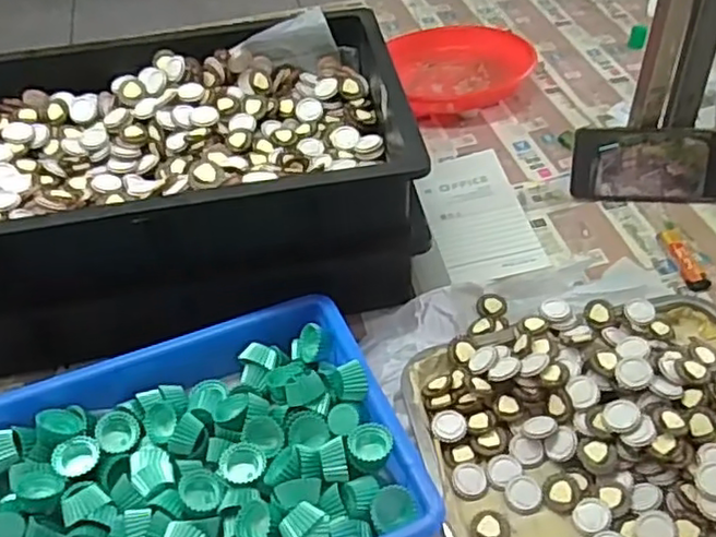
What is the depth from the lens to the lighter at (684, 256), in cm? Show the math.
Edges: (666, 228), (703, 292)
True span across the view ~ 7.4 cm
Span in pixels = sqrt((703 - 666)**2 + (292 - 228)**2) = 74 px
Focal length ~ 700 px
Depth = focal length * true span / span in pixels = 700 * 7.4 / 74 = 70.0 cm
